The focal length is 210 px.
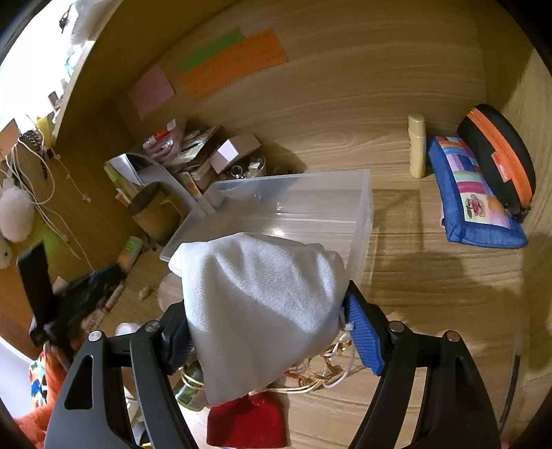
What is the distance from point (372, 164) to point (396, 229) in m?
0.15

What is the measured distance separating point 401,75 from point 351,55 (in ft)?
0.25

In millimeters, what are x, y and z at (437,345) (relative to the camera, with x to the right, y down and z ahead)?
(67, 47, 57)

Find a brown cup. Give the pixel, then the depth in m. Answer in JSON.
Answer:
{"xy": [151, 210], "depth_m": 0.364}

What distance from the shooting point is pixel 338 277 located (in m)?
0.10

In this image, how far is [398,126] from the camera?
0.27 metres

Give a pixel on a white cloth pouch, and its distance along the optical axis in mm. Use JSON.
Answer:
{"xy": [262, 304], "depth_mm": 88}

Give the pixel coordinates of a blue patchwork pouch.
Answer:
(473, 197)

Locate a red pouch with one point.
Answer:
(248, 421)

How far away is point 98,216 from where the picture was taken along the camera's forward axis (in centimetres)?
39.9

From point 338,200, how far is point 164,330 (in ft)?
0.86

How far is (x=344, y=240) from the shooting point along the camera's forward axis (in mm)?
268

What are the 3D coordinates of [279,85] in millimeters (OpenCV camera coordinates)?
(11, -235, 292)

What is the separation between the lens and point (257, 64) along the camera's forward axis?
0.27 meters

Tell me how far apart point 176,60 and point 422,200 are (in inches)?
19.36

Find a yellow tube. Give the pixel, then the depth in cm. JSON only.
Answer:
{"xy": [417, 148], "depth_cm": 24.2}

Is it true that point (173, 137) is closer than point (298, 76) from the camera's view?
No

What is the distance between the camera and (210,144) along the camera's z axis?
1.249 feet

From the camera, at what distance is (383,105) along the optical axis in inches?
10.07

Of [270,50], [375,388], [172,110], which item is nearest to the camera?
[375,388]

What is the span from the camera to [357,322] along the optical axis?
0.08 metres

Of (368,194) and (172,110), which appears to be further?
(172,110)

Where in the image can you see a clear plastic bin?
(310,204)
